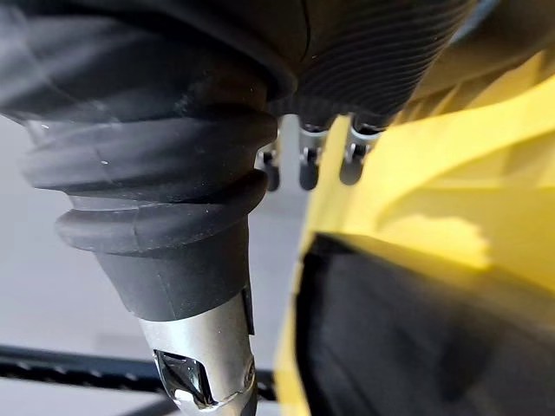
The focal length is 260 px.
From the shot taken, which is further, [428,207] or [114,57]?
[428,207]

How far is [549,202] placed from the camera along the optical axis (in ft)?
0.396

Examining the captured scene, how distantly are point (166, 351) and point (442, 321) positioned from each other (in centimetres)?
9.2

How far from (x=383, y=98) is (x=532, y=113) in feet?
0.340

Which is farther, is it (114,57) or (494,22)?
(494,22)

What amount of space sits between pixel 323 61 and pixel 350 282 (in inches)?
8.73

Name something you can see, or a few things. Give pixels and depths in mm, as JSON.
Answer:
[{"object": "housing", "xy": [415, 347], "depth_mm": 100}]

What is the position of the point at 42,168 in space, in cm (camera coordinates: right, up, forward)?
(-4.5, 1.0, 5.1)

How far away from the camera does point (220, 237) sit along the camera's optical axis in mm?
71

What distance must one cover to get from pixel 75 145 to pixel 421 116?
216 millimetres

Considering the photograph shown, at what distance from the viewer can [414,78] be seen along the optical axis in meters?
0.091

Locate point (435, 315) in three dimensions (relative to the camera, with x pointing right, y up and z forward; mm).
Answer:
(60, -35, 95)

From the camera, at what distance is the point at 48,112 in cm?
4.7

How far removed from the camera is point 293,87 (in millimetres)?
75

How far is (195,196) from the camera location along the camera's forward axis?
0.197 ft

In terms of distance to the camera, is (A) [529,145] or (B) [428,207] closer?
(A) [529,145]

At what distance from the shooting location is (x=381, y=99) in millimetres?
94

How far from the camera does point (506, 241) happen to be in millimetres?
147
